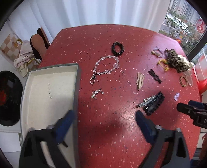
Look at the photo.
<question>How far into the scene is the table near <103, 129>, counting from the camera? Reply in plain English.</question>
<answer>Somewhere near 0.167 metres.</answer>
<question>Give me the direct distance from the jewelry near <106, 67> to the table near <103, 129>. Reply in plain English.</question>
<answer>0.162 metres</answer>
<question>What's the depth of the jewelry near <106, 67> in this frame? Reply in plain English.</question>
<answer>I'd estimate 0.220 metres.</answer>
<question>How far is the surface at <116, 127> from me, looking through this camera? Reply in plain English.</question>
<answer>About 0.167 metres.</answer>
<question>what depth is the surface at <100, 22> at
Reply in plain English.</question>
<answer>It's roughly 0.391 metres from the lens.</answer>
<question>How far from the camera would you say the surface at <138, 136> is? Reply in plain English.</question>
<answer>Close to 0.156 metres.</answer>
